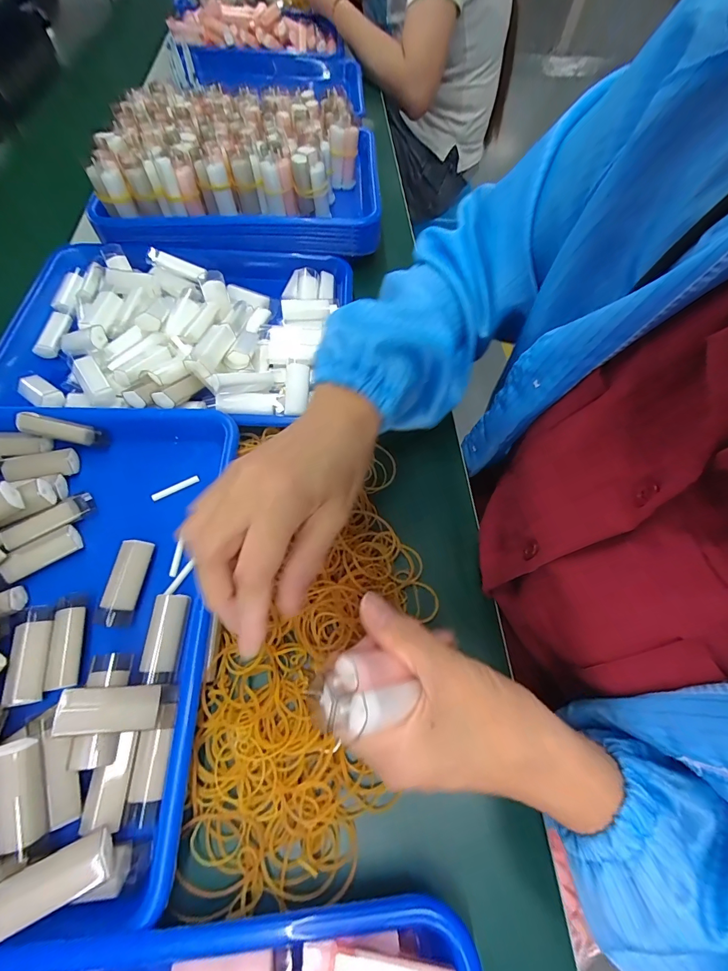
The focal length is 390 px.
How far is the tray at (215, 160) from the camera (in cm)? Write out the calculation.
Endpoints: (86, 169), (378, 175)
Real size ~ 35.7 cm
Apparent size = sqrt((378 - 86)**2 + (175 - 169)**2) = 292 px
Depth = focal length * real size / apparent size = 390 * 35.7 / 292 = 47.7 cm
